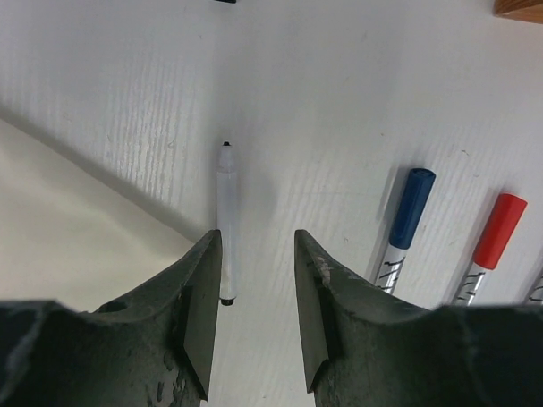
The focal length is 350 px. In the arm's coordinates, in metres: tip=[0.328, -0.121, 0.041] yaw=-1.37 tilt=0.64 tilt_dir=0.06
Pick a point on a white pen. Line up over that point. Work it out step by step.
White pen: pixel (225, 168)
Going straight down, the gripper lands at: (251, 217)
Offset right in the picture ≈ -0.012 m
Offset up in the picture ≈ 0.026 m
Picture right, in the arm's axes = (cos(yaw), sin(yaw)) = (cos(-1.37), sin(-1.37)) = (0.199, -0.980)
Picture up, in the arm's axes = (-sin(yaw), cos(yaw)) = (0.980, 0.199)
Move = offset right · picture right + offset up · picture up = -0.012 · (0.199, -0.980) + 0.026 · (0.980, 0.199) = (0.023, 0.017) m
Target = tip + move = (0.328, -0.121) + (0.023, 0.017) = (0.351, -0.104) m
Distance to move = √(0.023² + 0.017²) = 0.029 m
Already lined up (within 0.02 m)? 0.029 ≥ 0.02, so no
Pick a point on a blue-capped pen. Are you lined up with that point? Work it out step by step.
Blue-capped pen: pixel (420, 177)
Going straight down, the gripper lands at: (251, 217)
Offset right in the picture ≈ 0.082 m
Offset up in the picture ≈ 0.020 m
Picture right, in the arm's axes = (cos(yaw), sin(yaw)) = (cos(-1.37), sin(-1.37)) = (0.199, -0.980)
Picture up, in the arm's axes = (-sin(yaw), cos(yaw)) = (0.980, 0.199)
Move = offset right · picture right + offset up · picture up = 0.082 · (0.199, -0.980) + 0.020 · (0.980, 0.199) = (0.036, -0.076) m
Target = tip + move = (0.328, -0.121) + (0.036, -0.076) = (0.364, -0.197) m
Distance to move = √(0.036² + (-0.076)²) = 0.084 m
Lined up (within 0.02 m)? 0.084 ≥ 0.02, so no
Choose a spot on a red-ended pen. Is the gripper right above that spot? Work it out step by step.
Red-ended pen: pixel (508, 210)
Going straight down, the gripper lands at: (251, 217)
Offset right in the picture ≈ 0.134 m
Offset up in the picture ≈ 0.001 m
Picture right, in the arm's axes = (cos(yaw), sin(yaw)) = (cos(-1.37), sin(-1.37)) = (0.199, -0.980)
Picture up, in the arm's axes = (-sin(yaw), cos(yaw)) = (0.980, 0.199)
Move = offset right · picture right + offset up · picture up = 0.134 · (0.199, -0.980) + 0.001 · (0.980, 0.199) = (0.028, -0.131) m
Target = tip + move = (0.328, -0.121) + (0.028, -0.131) = (0.356, -0.252) m
Distance to move = √(0.028² + (-0.131)²) = 0.134 m
Lined up (within 0.02 m)? 0.134 ≥ 0.02, so no
